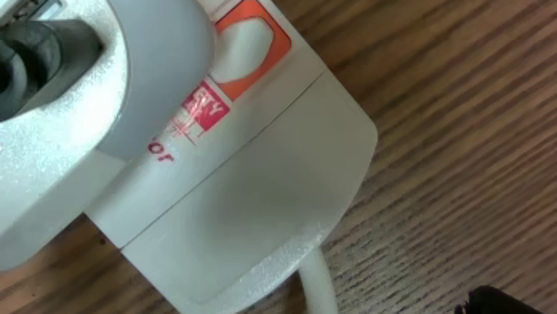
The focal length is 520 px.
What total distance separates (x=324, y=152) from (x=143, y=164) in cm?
4.1

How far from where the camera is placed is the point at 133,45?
0.259ft

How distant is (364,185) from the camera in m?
0.150

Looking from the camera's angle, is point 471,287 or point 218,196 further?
point 471,287

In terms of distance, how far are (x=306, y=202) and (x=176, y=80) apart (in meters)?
0.049

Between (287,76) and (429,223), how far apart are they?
0.065m

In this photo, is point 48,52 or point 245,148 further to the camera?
point 245,148

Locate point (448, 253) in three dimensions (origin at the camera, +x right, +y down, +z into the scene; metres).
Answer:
(0.048, 0.027, 0.157)

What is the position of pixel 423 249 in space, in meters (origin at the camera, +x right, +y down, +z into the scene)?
(0.040, 0.026, 0.156)

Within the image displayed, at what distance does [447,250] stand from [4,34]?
0.430ft

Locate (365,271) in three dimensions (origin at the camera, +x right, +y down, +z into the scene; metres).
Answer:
(0.024, 0.033, 0.156)

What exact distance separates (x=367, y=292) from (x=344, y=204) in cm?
4.5

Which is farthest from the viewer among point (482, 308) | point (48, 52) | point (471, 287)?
point (471, 287)

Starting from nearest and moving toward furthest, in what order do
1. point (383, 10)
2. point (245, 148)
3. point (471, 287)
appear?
point (245, 148)
point (383, 10)
point (471, 287)

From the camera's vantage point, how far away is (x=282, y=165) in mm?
120

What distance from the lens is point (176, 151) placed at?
0.115 metres

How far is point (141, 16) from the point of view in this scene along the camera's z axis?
7.9 centimetres

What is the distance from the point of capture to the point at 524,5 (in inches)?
5.59

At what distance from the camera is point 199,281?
0.124 m

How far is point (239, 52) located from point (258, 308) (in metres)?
0.079

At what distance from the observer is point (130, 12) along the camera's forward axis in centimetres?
7.8

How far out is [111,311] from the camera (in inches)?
5.97

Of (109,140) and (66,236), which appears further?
(66,236)
